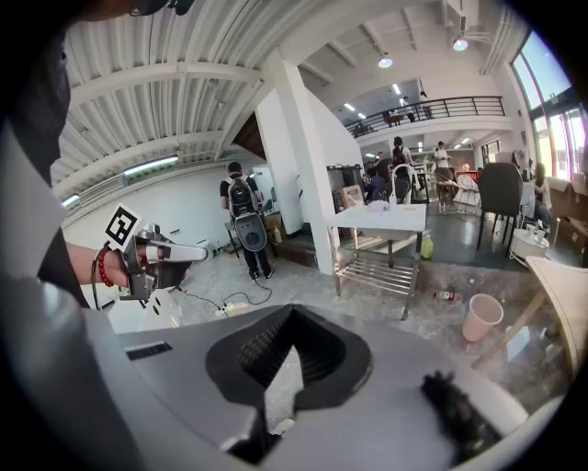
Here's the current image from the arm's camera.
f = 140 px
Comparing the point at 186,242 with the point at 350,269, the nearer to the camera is the point at 350,269.
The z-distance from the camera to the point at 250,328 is seven centimetres.
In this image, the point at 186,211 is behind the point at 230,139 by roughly sixty-nine centimetres.
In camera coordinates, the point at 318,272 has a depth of one hundred eighty-five centimetres.
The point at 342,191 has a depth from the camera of one hundred sixty-nine centimetres.
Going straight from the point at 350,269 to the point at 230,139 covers three hundred fifty centimetres.
